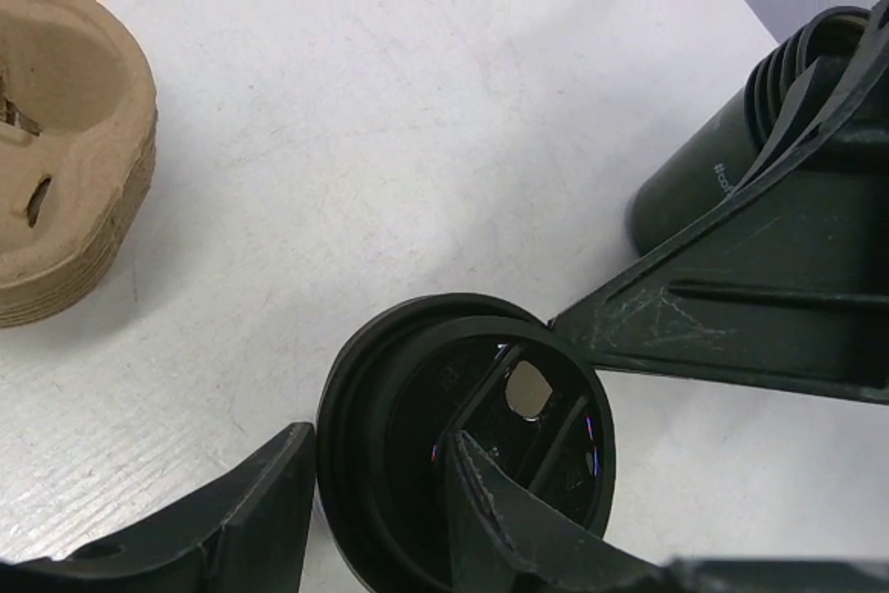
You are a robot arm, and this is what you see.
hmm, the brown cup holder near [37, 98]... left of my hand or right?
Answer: left
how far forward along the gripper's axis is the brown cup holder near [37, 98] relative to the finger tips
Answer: 11.3cm
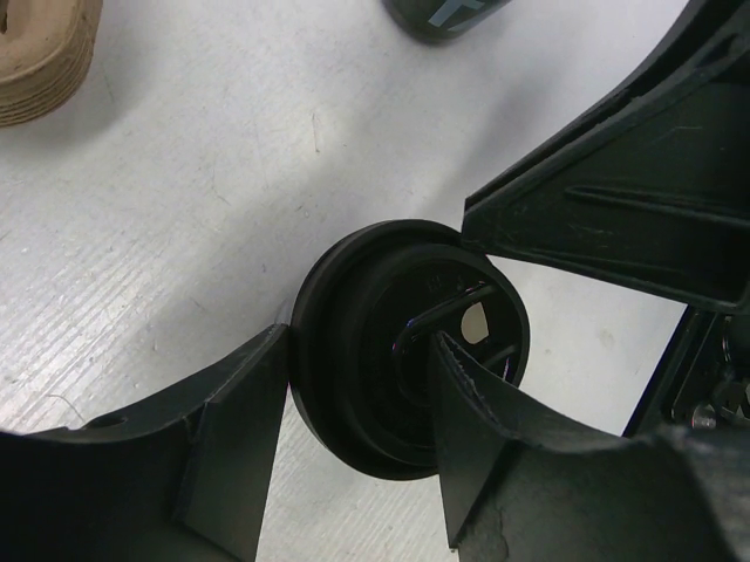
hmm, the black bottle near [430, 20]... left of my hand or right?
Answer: right
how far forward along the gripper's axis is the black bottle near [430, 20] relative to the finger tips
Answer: 19.4cm
